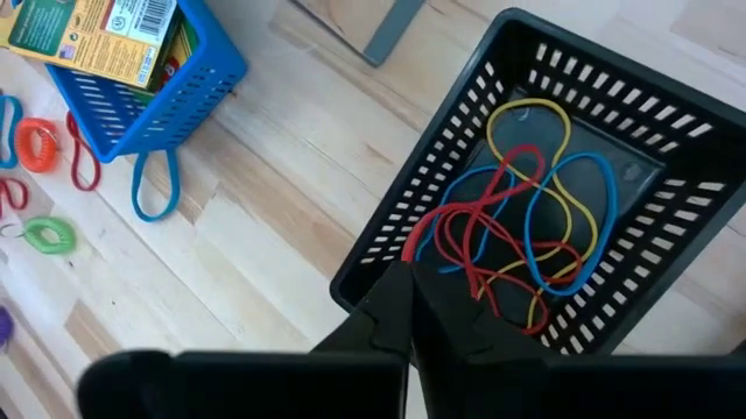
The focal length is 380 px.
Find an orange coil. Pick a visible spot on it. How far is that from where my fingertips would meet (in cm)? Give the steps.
Where the fingertips would meet: pixel (410, 275), depth ≈ 10.9 cm
Orange coil: pixel (40, 163), depth ≈ 34.2 cm
Ahead = object depth − fingertip depth = 34.2 − 10.9 = 23.3 cm
Right of the fingertips ≈ -31.5 cm
Down from the fingertips ≈ -6.2 cm
Straight-line distance = √(ahead² + right² + down²) = √(23.3² + (-31.5)² + (-6.2)²) = 39.7 cm
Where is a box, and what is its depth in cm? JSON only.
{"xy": [101, 38], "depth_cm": 24.4}
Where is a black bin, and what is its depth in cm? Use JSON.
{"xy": [667, 133], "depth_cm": 16.1}
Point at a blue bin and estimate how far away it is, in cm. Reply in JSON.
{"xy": [146, 134], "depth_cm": 24.1}
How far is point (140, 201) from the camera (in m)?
0.310
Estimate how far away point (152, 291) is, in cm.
30.9
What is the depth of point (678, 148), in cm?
16.4
